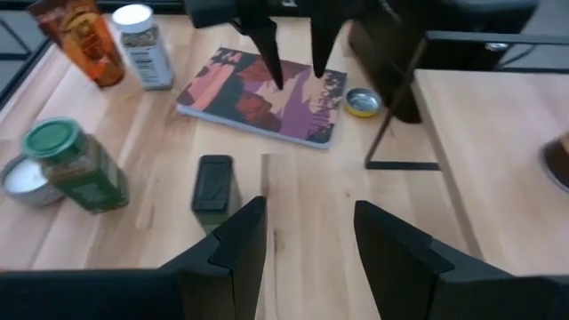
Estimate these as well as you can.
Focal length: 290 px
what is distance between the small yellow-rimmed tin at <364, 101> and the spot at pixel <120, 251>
360 millimetres

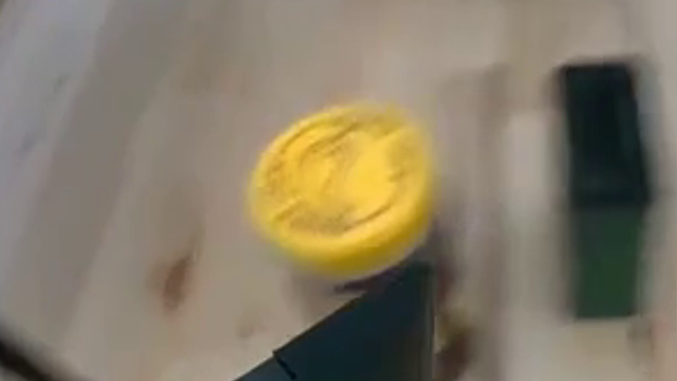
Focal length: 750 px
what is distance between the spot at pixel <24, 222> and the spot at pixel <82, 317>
65 millimetres

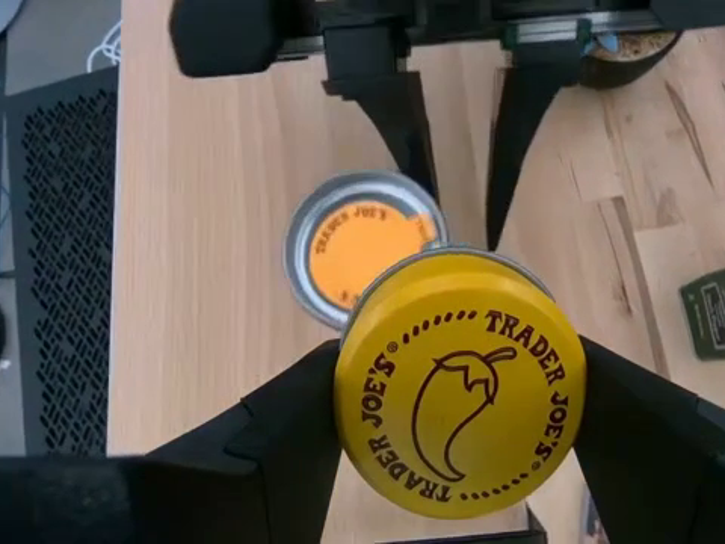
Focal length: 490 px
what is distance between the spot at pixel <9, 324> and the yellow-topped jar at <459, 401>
1529 millimetres

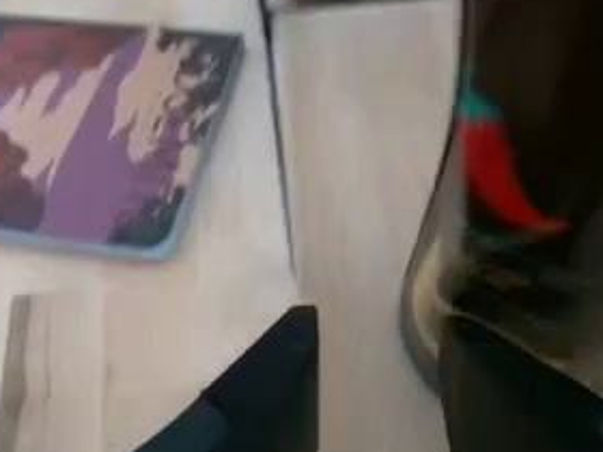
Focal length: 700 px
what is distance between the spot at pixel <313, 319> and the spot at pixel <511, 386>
32 millimetres

